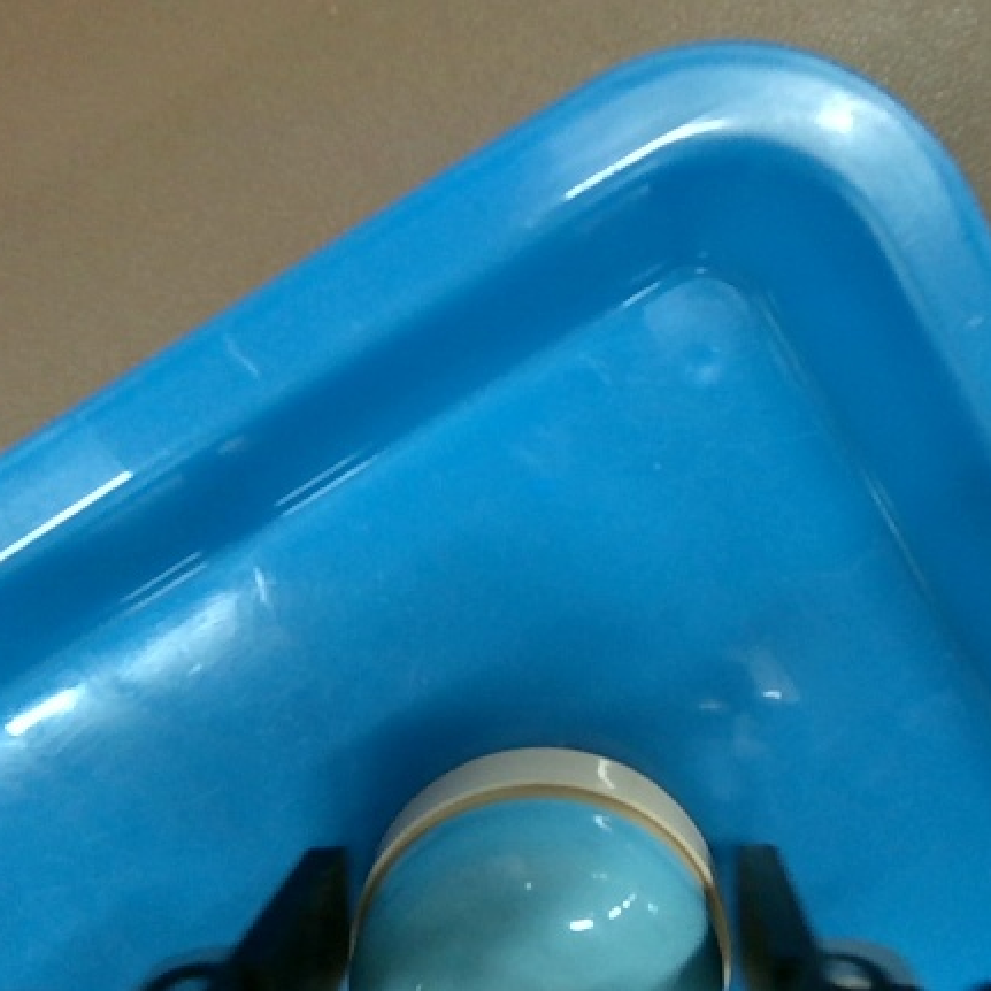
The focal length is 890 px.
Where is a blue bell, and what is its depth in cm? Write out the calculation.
Location: (541, 925)
Endpoints: (355, 925), (730, 925)
Size in pixels = 730 − 355 = 375 px
Physical size ≈ 5.8 cm
Distance = focal length × physical size / size in pixels = 890 × 5.8 / 375 = 13.8 cm
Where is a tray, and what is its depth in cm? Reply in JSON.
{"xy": [824, 277], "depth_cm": 13.1}
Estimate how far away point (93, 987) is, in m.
0.16
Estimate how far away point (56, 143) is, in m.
0.14
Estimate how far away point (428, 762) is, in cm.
15.6
